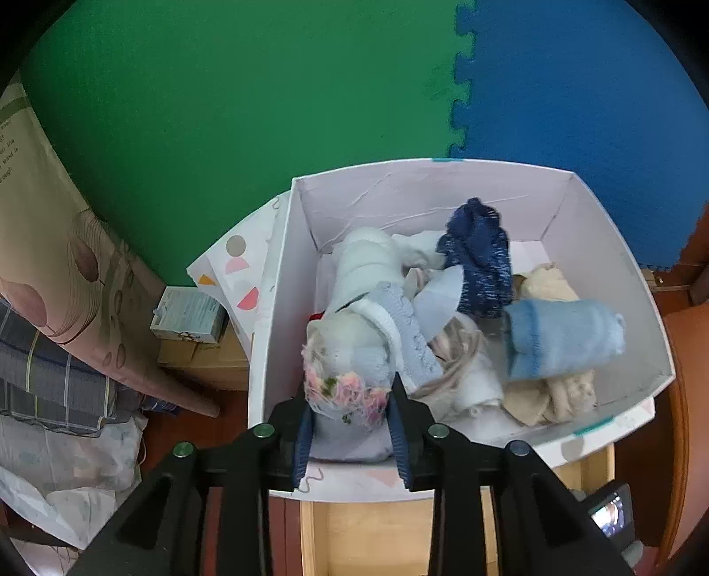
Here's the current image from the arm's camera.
1. quick check: the spot at pixel (534,199) or the spot at pixel (249,319) closer to cam?
the spot at pixel (534,199)
2. I need to know if the spot at pixel (165,390) is closer than 1000 millimetres to the camera. (yes/no)
yes
3. Tell me the distance from the viewpoint to the spot at pixel (153,371).
419 millimetres
4. In this picture, how far from the camera is the spot at pixel (254,213)?
372 millimetres
5. The spot at pixel (153,371) is how far from the spot at pixel (534,199)?
657 millimetres
